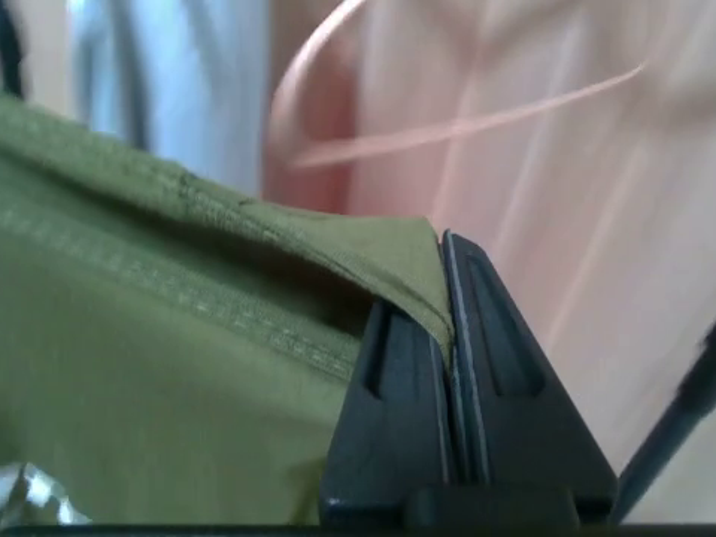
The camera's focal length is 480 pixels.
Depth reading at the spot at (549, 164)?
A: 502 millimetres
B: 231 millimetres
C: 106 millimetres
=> A
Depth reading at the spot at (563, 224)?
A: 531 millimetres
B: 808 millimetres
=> A
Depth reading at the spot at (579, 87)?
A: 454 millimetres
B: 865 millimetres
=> A
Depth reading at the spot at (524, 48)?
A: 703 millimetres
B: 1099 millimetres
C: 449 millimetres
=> C
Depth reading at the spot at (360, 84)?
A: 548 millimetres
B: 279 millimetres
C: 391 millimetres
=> A
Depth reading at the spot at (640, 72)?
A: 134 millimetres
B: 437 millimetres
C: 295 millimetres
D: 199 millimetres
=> B
